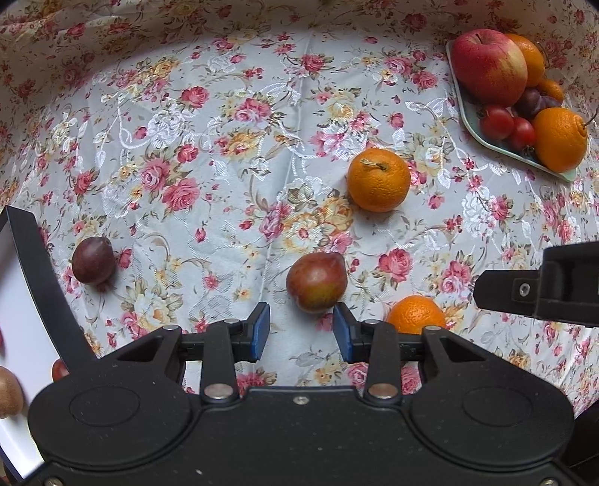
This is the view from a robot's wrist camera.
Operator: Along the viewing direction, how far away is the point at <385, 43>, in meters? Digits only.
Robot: 0.218
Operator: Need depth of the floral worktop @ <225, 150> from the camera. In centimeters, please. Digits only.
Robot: 19.3
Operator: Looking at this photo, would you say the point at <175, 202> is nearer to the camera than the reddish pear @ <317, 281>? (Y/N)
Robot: N.
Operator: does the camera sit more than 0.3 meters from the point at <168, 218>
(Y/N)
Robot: N.
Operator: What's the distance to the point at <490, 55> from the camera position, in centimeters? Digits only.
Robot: 14.9
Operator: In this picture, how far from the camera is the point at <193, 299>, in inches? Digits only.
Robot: 7.0
